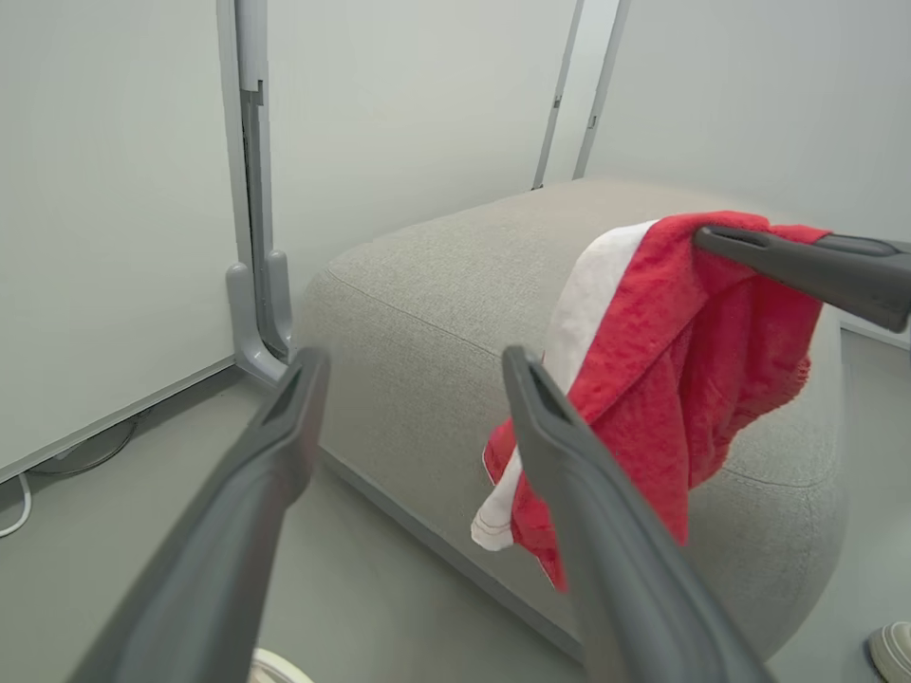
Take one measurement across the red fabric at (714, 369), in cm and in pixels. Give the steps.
Actual size ≈ 8.9 cm
Edge pixels: (604, 318), (785, 402)
Apparent size = sqrt((785 - 604)^2 + (402 - 318)^2) = 200 px
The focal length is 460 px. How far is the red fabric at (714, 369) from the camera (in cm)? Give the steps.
Depth = focal length * actual size / apparent size = 460 * 8.9 / 200 = 20.5 cm
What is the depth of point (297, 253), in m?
0.82
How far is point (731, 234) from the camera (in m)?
0.19
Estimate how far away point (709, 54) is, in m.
1.14
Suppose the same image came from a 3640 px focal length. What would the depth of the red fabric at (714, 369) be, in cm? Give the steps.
Depth = focal length * actual size / apparent size = 3640 * 8.9 / 200 = 162.0 cm
